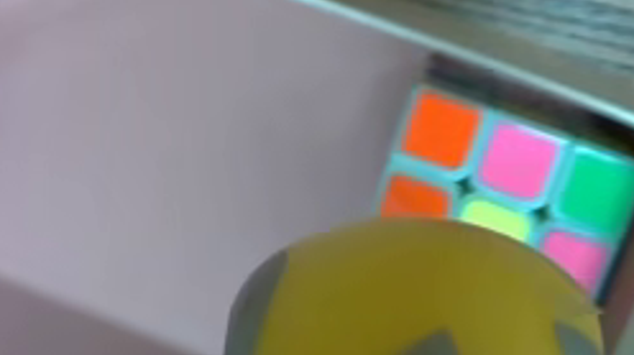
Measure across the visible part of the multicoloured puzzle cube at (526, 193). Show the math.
True span ≈ 5.6 cm
Opposite edges: (397, 143), (628, 232)
Apparent span = sqrt((628 - 397)^2 + (232 - 143)^2) = 248 px
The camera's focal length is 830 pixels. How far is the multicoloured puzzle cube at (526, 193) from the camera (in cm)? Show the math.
Distance = focal length * true span / apparent span = 830 * 5.6 / 248 = 18.7 cm
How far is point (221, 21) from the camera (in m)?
0.246
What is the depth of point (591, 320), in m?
0.093
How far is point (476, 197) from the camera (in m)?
0.190
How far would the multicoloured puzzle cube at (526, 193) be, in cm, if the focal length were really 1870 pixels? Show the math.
Distance = focal length * true span / apparent span = 1870 * 5.6 / 248 = 42.2 cm
